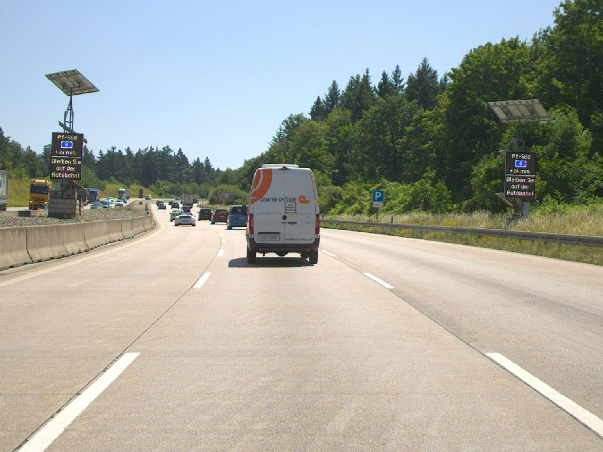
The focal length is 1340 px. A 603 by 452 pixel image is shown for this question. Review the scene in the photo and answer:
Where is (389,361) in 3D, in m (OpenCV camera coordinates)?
(0.88, 1.35, 13.45)

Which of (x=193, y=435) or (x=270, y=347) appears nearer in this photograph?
(x=193, y=435)

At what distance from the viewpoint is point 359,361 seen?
13547 millimetres

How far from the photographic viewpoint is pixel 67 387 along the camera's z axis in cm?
1141

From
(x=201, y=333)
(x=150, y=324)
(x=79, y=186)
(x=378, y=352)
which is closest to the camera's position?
(x=378, y=352)

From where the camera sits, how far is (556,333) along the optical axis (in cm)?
1668

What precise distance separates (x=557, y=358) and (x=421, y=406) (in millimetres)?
3813

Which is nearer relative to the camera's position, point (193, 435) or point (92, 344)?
point (193, 435)

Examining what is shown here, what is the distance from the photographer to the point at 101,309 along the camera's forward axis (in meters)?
20.1

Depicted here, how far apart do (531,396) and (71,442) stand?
4022 mm

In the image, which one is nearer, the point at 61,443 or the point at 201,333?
the point at 61,443

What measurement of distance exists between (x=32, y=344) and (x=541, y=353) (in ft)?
18.5

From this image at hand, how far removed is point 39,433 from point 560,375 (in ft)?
17.5

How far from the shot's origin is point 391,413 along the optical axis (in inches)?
396

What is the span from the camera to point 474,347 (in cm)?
1487

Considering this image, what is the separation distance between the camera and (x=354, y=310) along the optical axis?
20.1 metres

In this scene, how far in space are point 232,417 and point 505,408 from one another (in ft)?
6.99

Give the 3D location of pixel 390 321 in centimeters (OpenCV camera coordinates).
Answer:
(121, 128, 1810)

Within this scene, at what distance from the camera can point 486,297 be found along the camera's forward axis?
2323 centimetres

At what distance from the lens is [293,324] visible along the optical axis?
17.8 metres

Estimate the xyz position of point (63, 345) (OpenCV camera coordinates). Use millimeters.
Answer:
(-2656, 1326, 14940)

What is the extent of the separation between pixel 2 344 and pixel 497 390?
245 inches

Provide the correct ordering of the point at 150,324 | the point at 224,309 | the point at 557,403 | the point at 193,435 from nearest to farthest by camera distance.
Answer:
the point at 193,435, the point at 557,403, the point at 150,324, the point at 224,309
